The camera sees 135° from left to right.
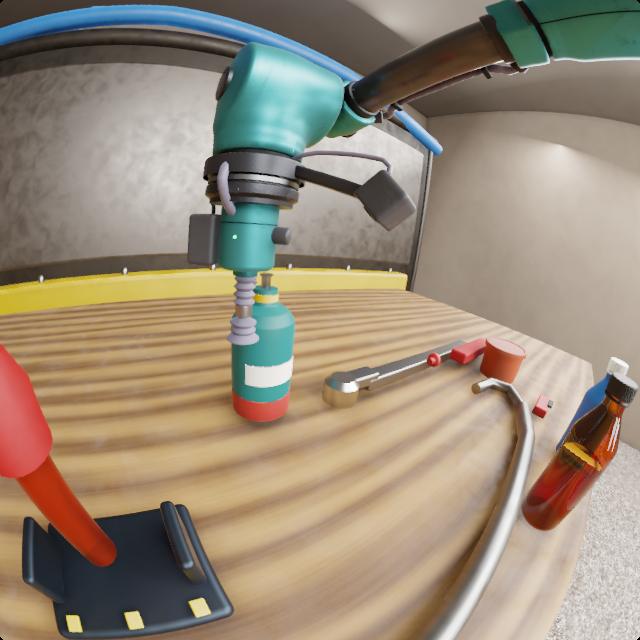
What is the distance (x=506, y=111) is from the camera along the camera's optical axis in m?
1.621

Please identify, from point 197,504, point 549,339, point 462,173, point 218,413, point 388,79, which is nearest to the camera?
point 388,79

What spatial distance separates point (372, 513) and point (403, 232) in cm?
176.1

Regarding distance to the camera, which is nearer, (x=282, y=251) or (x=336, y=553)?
(x=336, y=553)

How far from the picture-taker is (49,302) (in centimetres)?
63.8

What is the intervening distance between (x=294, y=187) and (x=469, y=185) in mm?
2806

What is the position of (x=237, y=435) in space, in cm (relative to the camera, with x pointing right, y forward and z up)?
(-8.9, 26.4, -12.4)

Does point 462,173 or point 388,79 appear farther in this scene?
point 462,173

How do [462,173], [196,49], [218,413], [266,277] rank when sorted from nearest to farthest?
[266,277], [218,413], [196,49], [462,173]

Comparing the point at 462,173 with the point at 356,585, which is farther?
the point at 462,173

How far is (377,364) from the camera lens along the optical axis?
47.2 centimetres

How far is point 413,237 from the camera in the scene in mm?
1782

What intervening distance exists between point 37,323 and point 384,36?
8.021 ft

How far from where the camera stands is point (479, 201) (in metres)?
2.128

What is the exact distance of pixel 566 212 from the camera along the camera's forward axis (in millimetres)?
1460

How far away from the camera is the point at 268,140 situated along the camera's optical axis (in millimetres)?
131

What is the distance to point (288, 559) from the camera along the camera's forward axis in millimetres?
142

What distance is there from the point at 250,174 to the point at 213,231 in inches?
1.91

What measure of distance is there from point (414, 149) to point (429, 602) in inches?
80.09

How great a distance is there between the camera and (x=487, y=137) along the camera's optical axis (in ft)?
6.163

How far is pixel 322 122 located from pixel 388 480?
1.005 ft

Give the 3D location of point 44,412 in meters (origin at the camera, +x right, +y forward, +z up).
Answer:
(-0.340, 0.196, -0.114)

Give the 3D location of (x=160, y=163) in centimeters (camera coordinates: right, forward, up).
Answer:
(-61.1, 79.4, 60.0)
